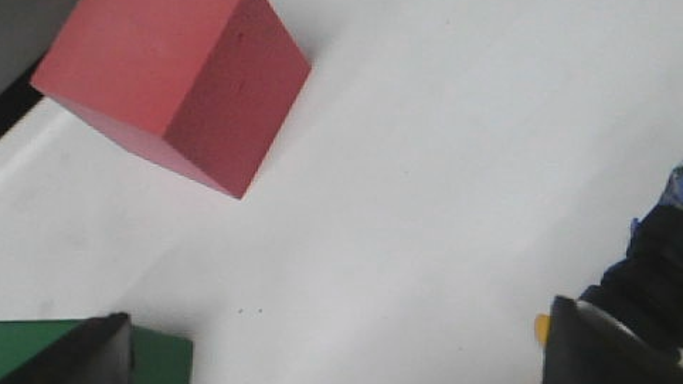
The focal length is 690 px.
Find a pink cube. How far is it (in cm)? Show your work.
Pixel: (172, 57)
Endpoints: (77, 3), (286, 115)
Apparent size = sqrt((286 - 77)**2 + (115 - 3)**2) = 237 px
True size ~ 8.2 cm
Depth = focal length * true size / apparent size = 690 * 8.2 / 237 = 23.9 cm
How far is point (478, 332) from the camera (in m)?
0.222
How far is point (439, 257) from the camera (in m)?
0.234
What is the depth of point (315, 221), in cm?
25.3
